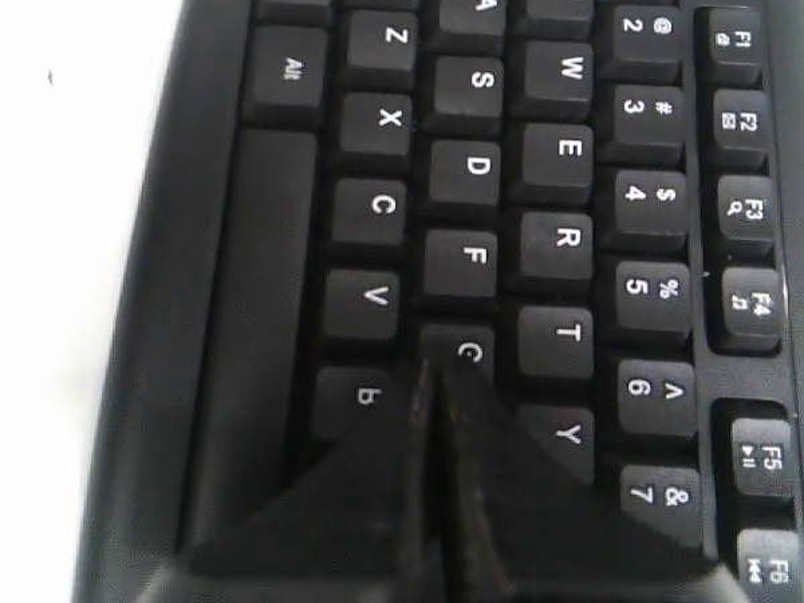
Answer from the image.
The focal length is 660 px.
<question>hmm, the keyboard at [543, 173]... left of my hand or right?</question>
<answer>right</answer>
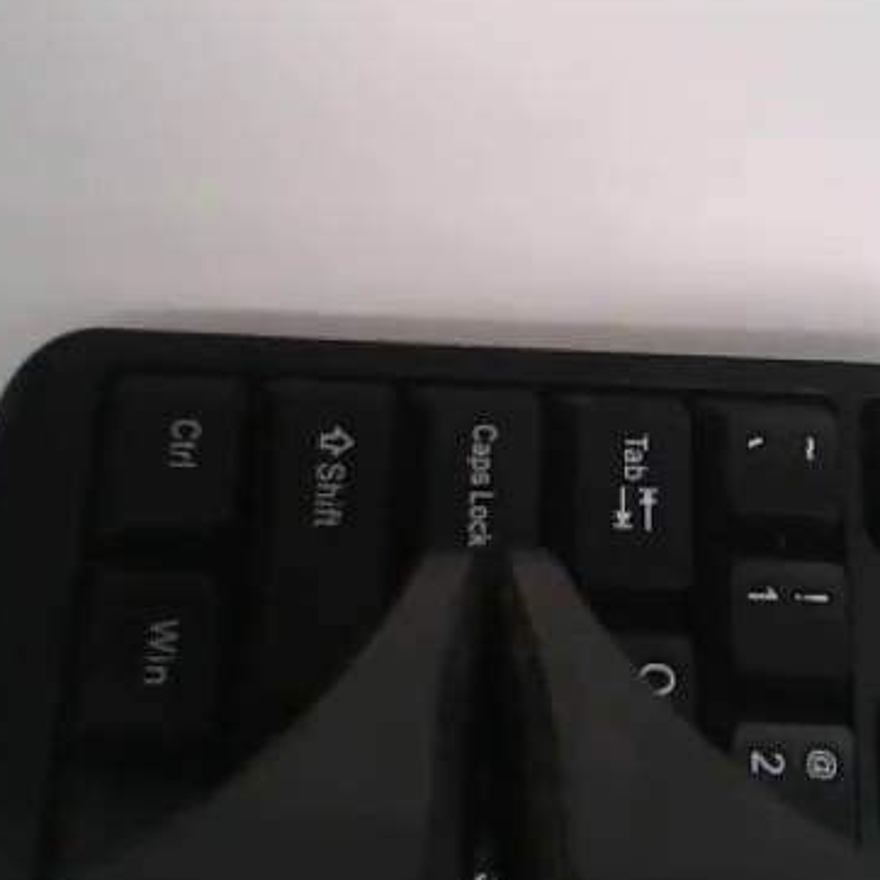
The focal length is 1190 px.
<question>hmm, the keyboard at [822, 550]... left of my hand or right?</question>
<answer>right</answer>
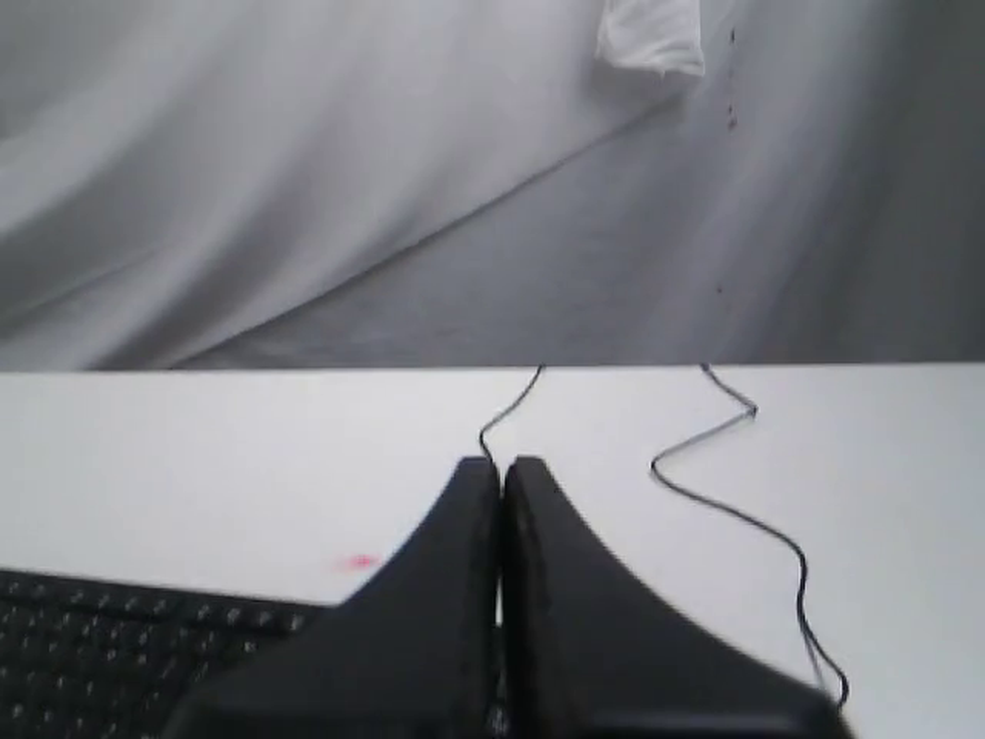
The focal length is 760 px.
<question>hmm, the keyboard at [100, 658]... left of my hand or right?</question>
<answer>left</answer>
